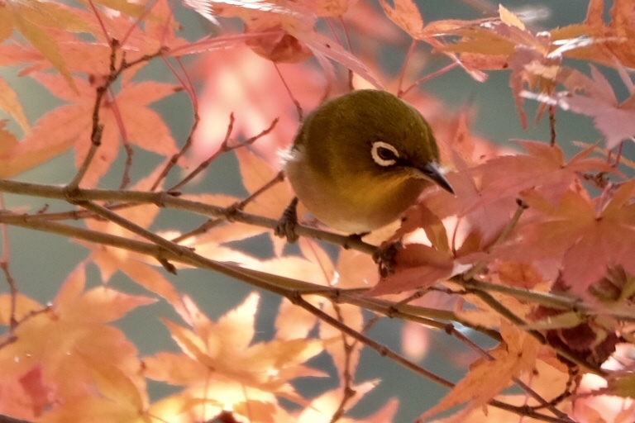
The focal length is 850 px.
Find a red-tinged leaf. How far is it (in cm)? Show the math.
Position in the image: (81, 125)
Edges: (36, 125), (164, 123)
Span in pixels = sqrt((164 - 36)^2 + (125 - 123)^2) = 128 px
Real span: about 4.6 cm
Depth = focal length * real span / span in pixels = 850 * 4.6 / 128 = 30.5 cm
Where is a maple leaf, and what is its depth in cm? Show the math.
Position in the image: (231, 354)
Edges: (145, 358), (321, 373)
Span in pixels = sqrt((321 - 145)^2 + (373 - 358)^2) = 177 px
Real span: about 6.5 cm
Depth = focal length * real span / span in pixels = 850 * 6.5 / 177 = 31.2 cm
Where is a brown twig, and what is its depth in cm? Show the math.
Position in the image: (97, 106)
Edges: (69, 191), (124, 55)
Span in pixels = sqrt((124 - 69)^2 + (191 - 55)^2) = 147 px
Real span: about 4.1 cm
Depth = focal length * real span / span in pixels = 850 * 4.1 / 147 = 23.7 cm
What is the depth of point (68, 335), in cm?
31.9
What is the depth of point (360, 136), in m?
0.285
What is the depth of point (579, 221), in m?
0.210
